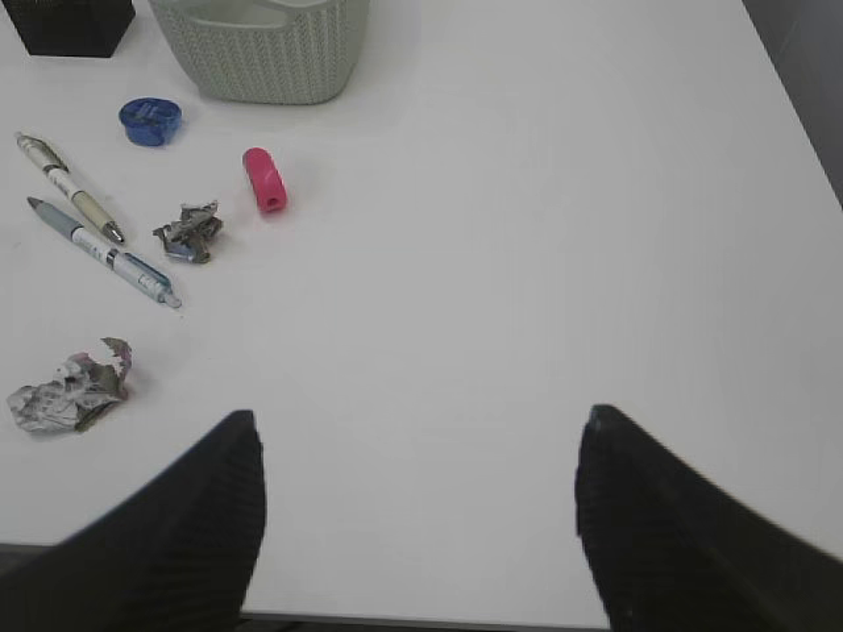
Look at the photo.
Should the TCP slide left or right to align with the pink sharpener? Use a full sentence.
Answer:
To grasp the pink sharpener, the jaws have to slide left.
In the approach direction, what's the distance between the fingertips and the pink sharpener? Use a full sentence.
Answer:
The approach depth from the fingertips to the pink sharpener is about 12.6 in.
